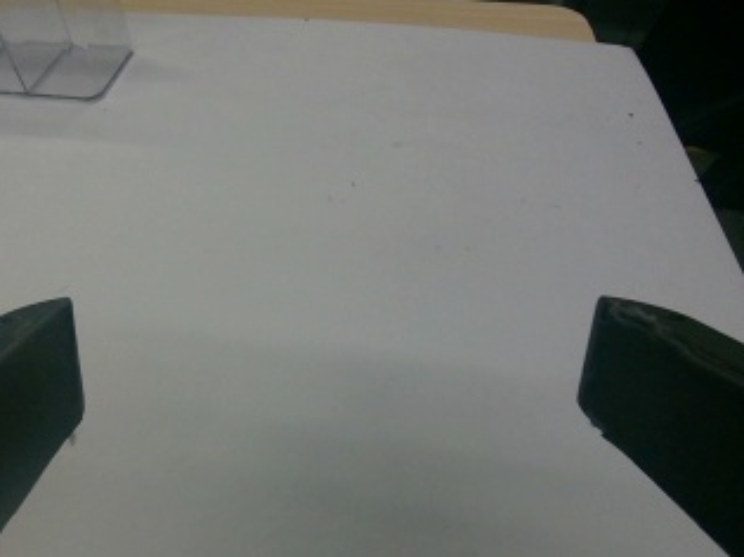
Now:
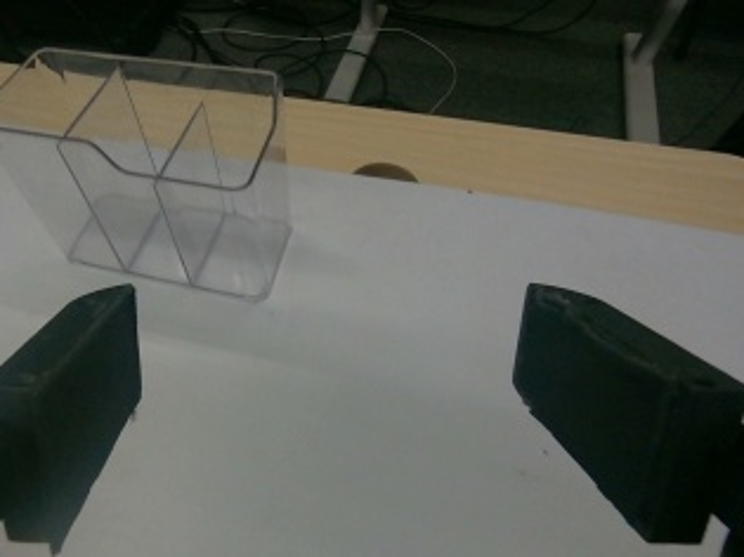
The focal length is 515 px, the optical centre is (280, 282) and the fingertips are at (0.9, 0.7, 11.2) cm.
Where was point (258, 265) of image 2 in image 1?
[95, 77]
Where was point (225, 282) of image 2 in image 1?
[61, 89]
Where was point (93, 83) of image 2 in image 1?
out of view
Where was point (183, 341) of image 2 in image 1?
[15, 135]
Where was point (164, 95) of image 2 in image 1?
out of view
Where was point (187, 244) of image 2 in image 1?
[26, 67]
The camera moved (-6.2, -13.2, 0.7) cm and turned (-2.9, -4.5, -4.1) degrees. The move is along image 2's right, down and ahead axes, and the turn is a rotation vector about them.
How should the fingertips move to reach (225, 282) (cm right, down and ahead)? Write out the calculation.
Same point in image 1: (61, 89)
Lens distortion: small
Without the rotation = (61, 89) rotated by (2.9, 4.5, 4.1) degrees = (118, 51)
Shift in y = 51 - 282 = -231 px
Pixels from centre = 51 - 282 = -231 px
Depth = (focal length * move down - pixels from centre * move ahead) / shift = (515 * (-13.2) - (-231) * 0.7) / (-231) = (-6798 - (-161.7)) / (-231) = -6636.3 / (-231) = 28.7 cm
Right of the camera = (x - centre x) * depth / focal length = (225 - 280) * 28.7 / 515 = -3.1 cm
Down from the camera = (y - centre y) * depth / focal length = (282 - 282) * 28.7 / 515 = 0.0 cm
Offset = (right, down, depth) - fingertips = (-3.1, 0.0, 28.7) - (0.9, 0.7, 11.2) = (-4.0, -0.7, 17.5) cm
Between the fingers? no
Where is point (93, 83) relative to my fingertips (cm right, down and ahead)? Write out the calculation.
Same point in image 1: out of view, so can't triangulate
Depth by eye ≈ 26.8 cm
Right of the camera = (x - centre x) * depth / focal length = (93 - 280) * 26.8 / 515 = -9.7 cm
Down from the camera = (y - centre y) * depth / focal length = (83 - 282) * 26.8 / 515 = -10.4 cm
Offset = (right, down, depth) - fingertips = (-9.7, -10.4, 26.8) - (0.9, 0.7, 11.2) = (-10.6, -11.1, 15.6) cm
Between the fingers? no
